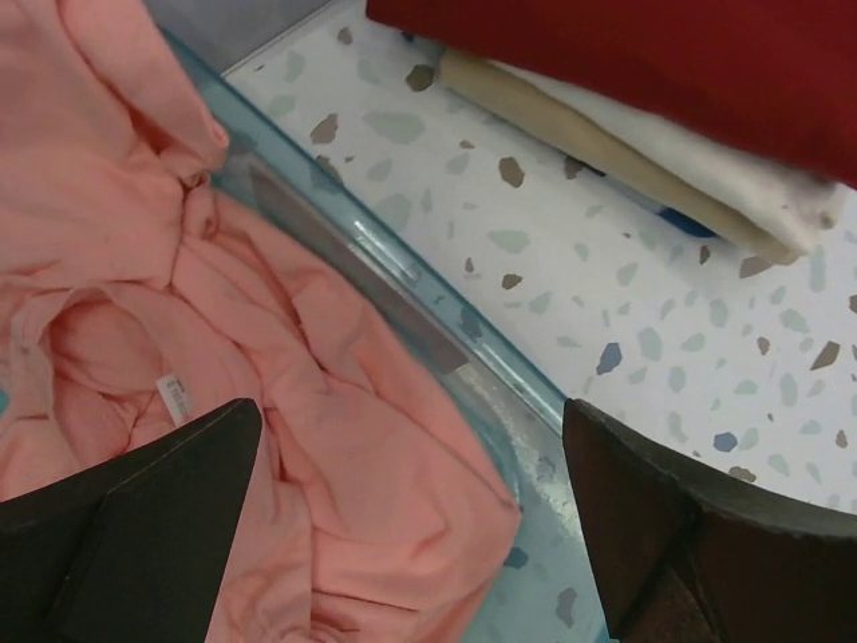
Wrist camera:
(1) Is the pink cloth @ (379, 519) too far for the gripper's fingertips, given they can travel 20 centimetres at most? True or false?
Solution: False
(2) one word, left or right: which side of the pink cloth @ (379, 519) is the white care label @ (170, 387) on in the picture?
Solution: Left
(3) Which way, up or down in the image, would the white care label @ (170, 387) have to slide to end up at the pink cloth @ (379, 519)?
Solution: Down
